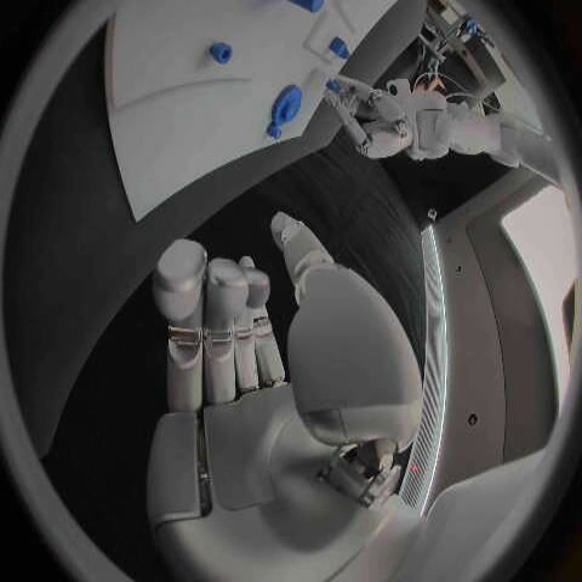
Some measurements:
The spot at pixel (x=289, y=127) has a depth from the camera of twenty-nine centimetres.
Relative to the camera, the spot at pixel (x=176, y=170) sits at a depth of fifteen centimetres.
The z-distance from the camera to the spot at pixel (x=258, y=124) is twenty centimetres.
